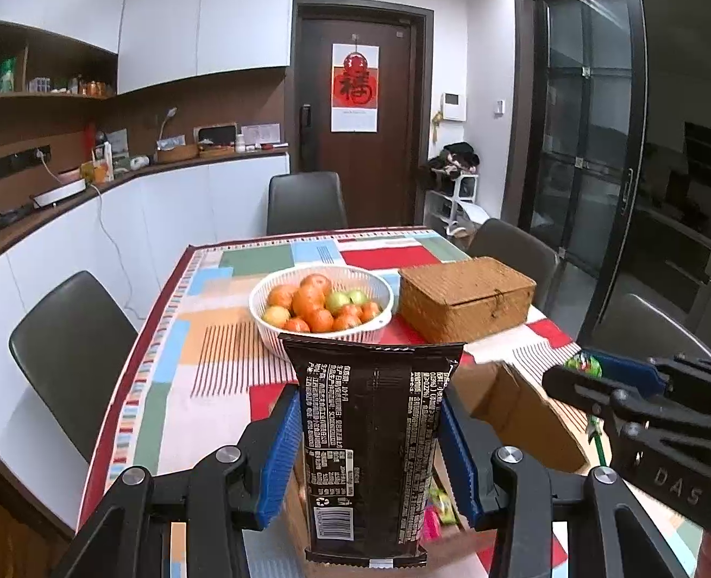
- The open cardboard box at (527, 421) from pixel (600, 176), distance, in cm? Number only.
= 150.4
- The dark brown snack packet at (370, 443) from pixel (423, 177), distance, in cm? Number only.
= 235.4
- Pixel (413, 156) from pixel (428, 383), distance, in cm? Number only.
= 240.6
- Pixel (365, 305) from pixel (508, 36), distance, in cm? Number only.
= 197.6
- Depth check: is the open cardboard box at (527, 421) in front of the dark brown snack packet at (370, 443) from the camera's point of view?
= No.
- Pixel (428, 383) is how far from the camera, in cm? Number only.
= 11.0
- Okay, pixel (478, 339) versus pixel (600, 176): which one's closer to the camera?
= pixel (478, 339)
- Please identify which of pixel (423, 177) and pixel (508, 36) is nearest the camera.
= pixel (508, 36)
